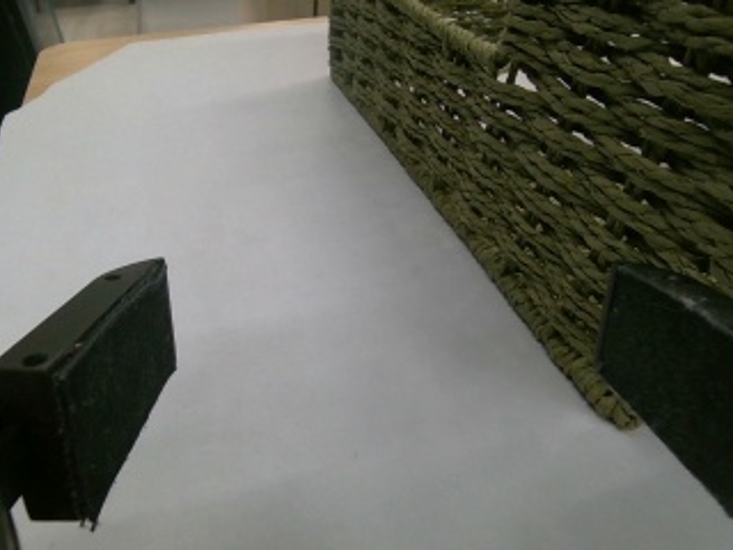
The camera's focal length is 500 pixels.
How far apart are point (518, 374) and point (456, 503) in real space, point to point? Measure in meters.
Looks like 0.058m.
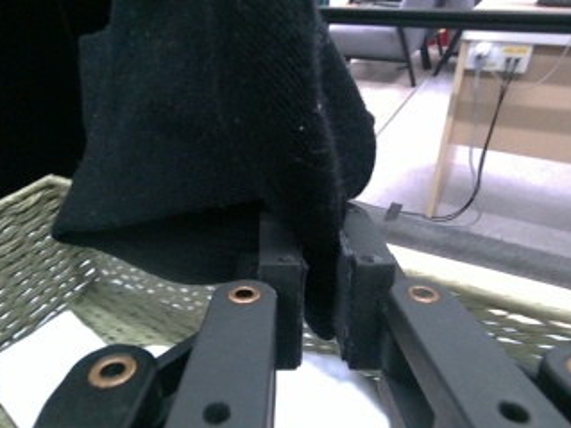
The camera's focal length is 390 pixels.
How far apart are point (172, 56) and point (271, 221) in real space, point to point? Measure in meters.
Looks like 0.056m.
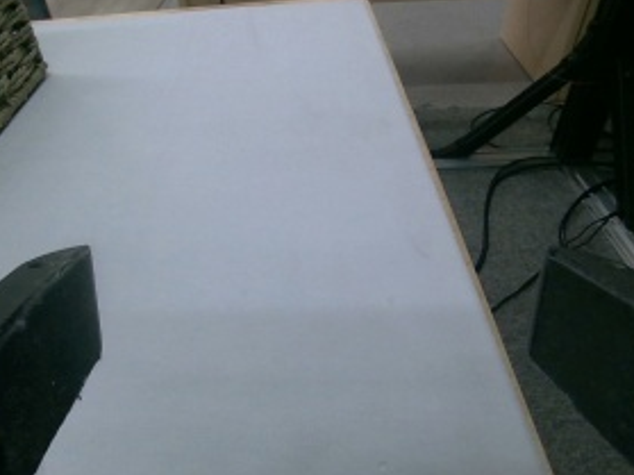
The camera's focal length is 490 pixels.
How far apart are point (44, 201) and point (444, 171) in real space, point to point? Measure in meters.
Looks like 1.242m.
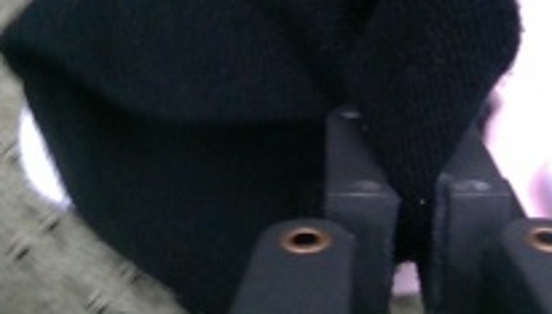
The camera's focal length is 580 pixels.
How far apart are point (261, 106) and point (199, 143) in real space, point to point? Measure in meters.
Looks like 0.019m.
